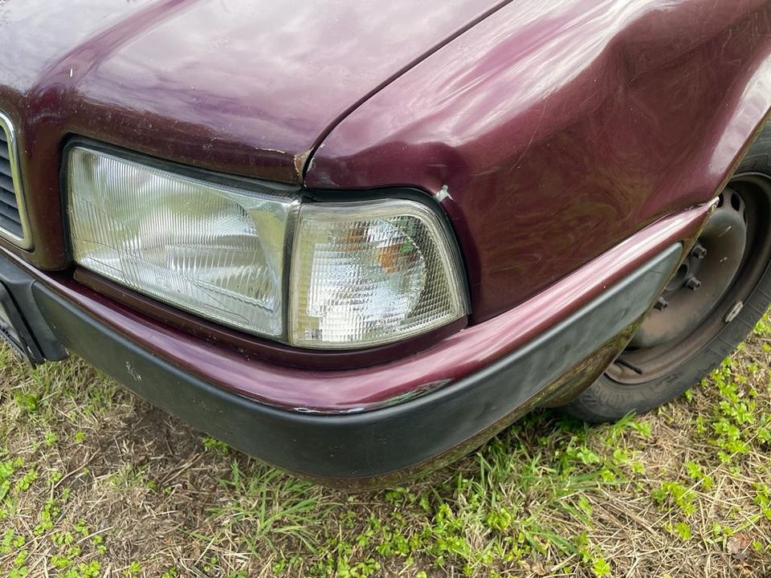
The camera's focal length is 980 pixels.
Judging from the image, the headlight near <250, 249> is about 0.5 meters long.
Width-wise, the clear indicator lens near <372, 275> comes in at 0.2 meters.
The headlight glass lens near <181, 238> lies at roughly 1.4 meters from the camera.
